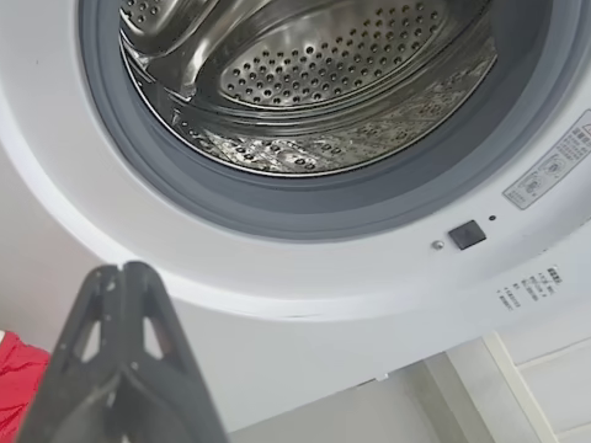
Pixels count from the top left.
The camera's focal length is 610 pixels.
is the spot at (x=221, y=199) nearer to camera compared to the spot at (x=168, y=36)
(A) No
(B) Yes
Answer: B
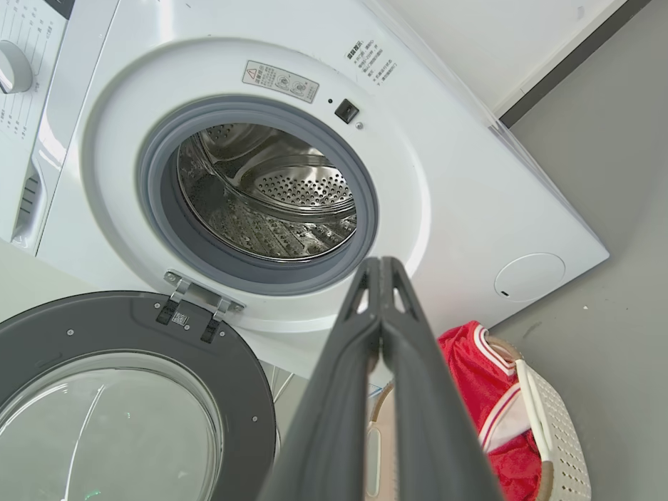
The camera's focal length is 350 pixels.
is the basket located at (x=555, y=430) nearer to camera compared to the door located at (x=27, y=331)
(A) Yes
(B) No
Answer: A
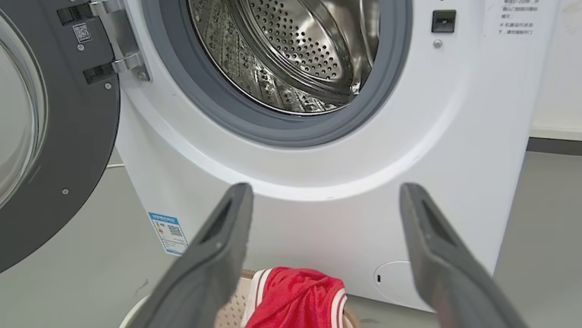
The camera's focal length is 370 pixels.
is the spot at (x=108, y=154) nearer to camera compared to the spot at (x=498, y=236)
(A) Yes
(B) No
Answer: B
